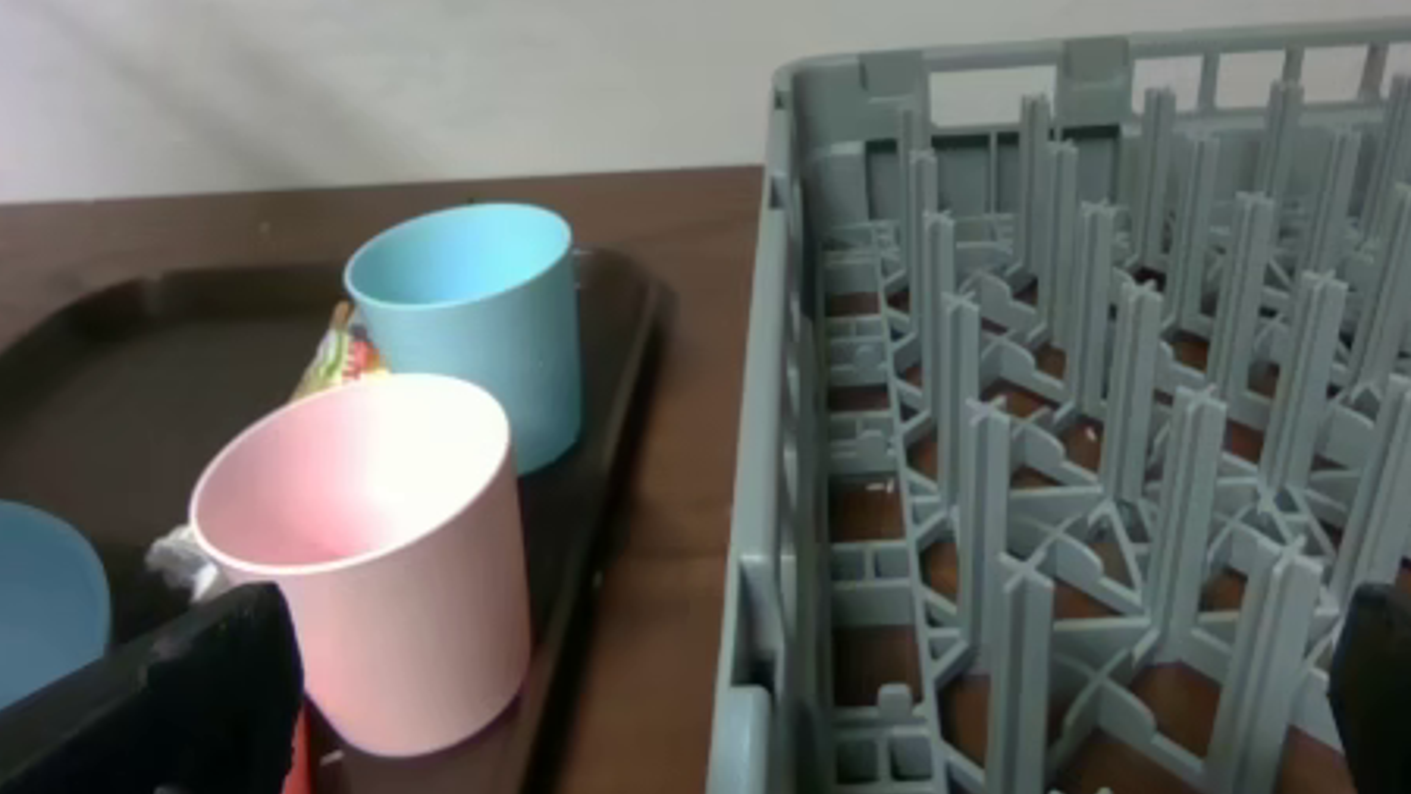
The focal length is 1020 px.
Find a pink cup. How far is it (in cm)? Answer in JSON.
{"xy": [352, 503], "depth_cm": 29.0}
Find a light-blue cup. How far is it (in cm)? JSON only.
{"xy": [471, 340], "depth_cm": 33.2}
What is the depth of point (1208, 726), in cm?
26.7
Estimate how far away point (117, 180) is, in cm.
65.0
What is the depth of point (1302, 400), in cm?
31.6
